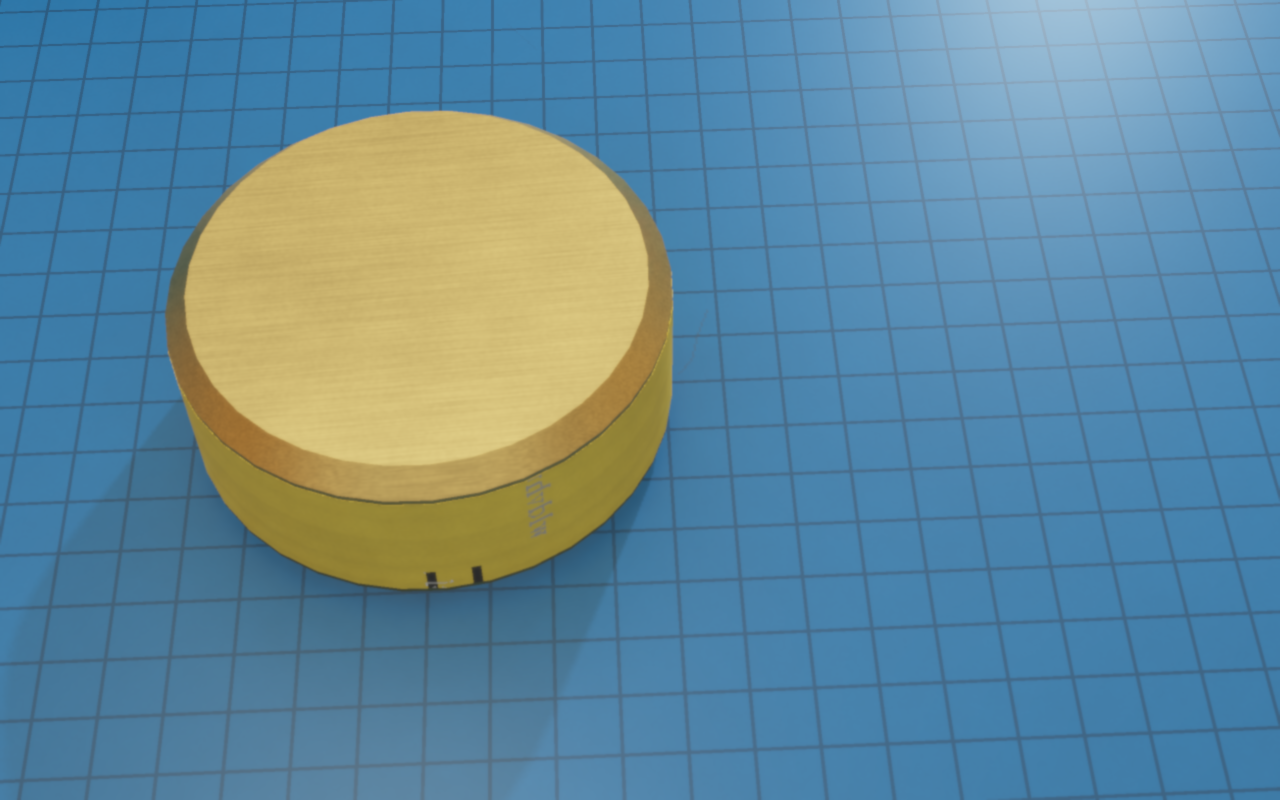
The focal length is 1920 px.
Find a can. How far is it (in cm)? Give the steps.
Position in the image: (425, 348)
Opposite edges: (168, 350), (671, 350)
Apparent span = 671 − 168 = 503 px
Actual span ≈ 8.2 cm
Distance from the camera = focal length × actual span ÷ apparent span = 1920 × 8.2 ÷ 503 = 31.3 cm
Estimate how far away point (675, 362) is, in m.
0.35
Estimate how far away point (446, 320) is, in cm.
31.4
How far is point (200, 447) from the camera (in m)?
0.32
